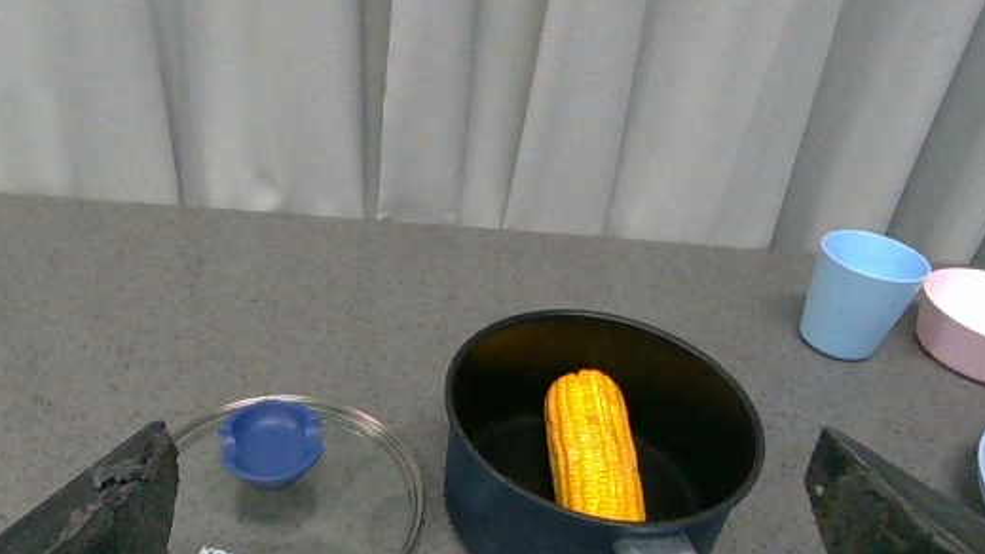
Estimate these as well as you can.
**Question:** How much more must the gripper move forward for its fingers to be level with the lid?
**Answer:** 9.3 inches

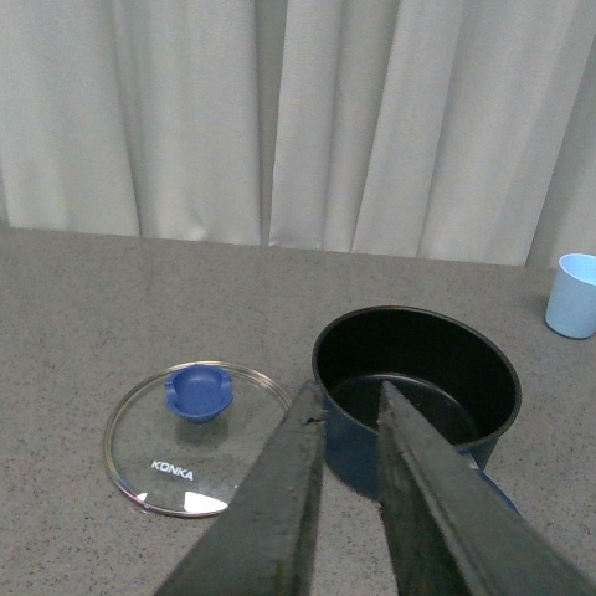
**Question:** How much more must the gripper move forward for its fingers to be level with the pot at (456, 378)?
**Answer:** 11.7 inches

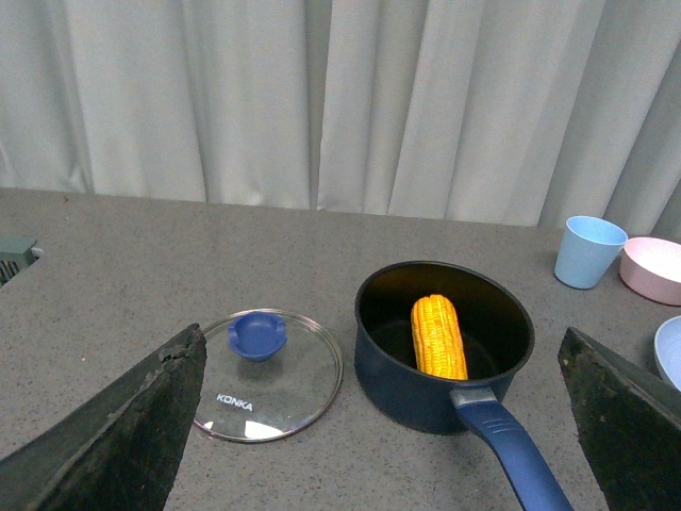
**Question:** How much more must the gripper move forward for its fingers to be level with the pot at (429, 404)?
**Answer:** 6.7 inches

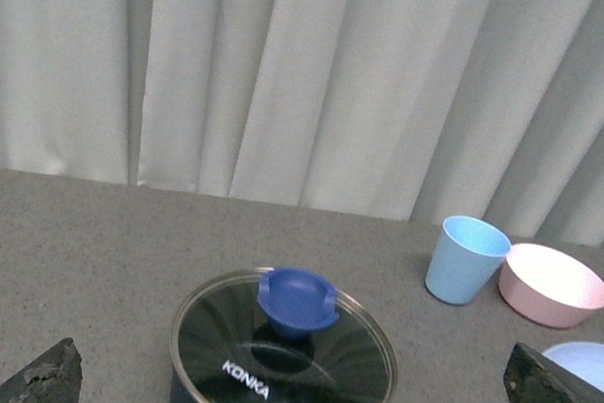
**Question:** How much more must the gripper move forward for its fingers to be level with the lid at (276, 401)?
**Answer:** 6.3 inches

